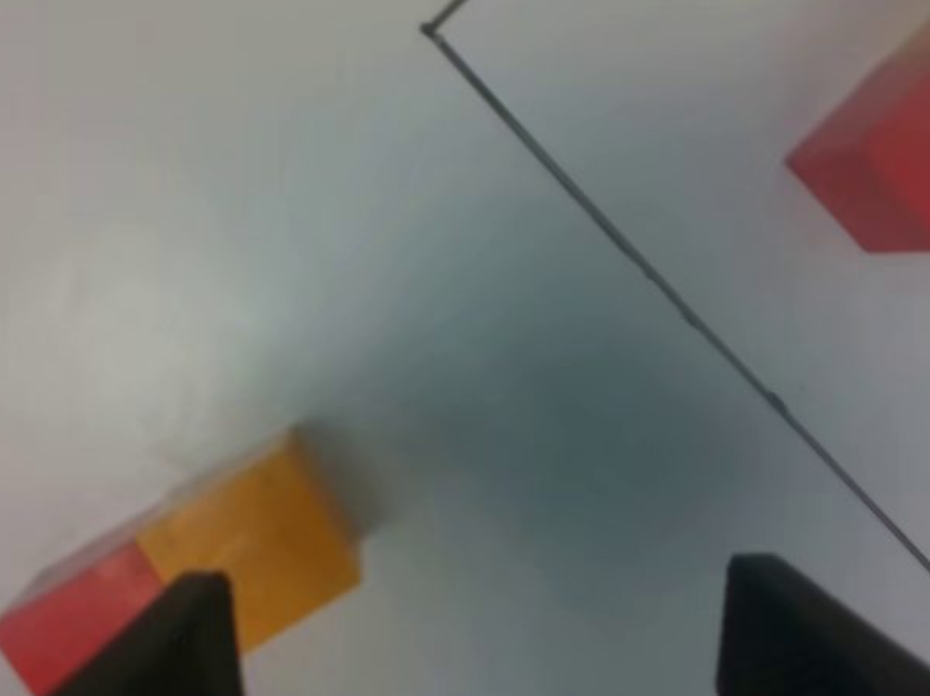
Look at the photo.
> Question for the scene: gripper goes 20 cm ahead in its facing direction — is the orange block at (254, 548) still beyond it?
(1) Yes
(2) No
(2)
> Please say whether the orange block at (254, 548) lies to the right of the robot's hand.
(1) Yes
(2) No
(2)
